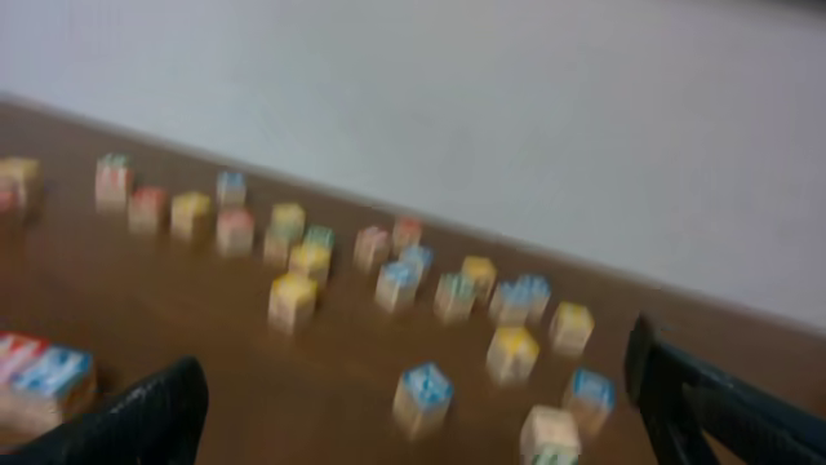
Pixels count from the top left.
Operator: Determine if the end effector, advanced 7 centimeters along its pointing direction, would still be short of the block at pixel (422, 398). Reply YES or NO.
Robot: YES
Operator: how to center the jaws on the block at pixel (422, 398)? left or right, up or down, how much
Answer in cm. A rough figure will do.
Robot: right by 1 centimeter and down by 15 centimeters
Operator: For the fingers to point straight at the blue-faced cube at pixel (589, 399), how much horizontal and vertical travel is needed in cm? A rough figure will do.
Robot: right by 14 centimeters and down by 18 centimeters
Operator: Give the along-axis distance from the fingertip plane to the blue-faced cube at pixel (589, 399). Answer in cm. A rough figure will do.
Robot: roughly 17 centimeters
